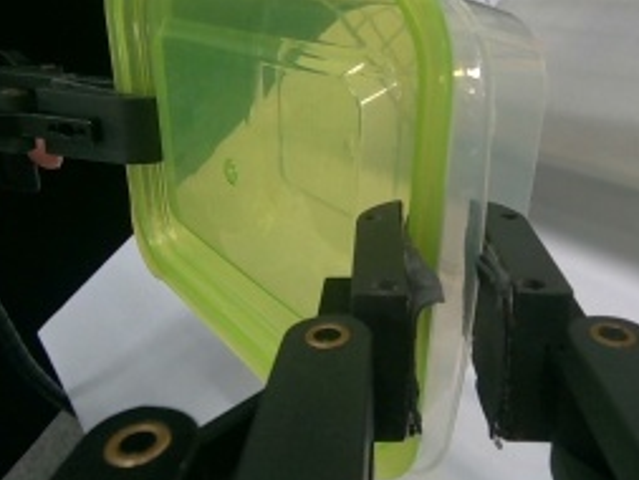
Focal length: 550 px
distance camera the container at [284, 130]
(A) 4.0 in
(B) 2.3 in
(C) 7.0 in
C
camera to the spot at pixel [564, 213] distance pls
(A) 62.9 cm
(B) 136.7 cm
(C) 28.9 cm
C
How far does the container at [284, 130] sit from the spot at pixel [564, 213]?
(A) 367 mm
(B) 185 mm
B
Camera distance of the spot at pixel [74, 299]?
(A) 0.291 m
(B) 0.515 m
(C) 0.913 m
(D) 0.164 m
B
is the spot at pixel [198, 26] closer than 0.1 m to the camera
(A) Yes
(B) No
B
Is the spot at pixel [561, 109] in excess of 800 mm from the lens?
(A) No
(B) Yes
A
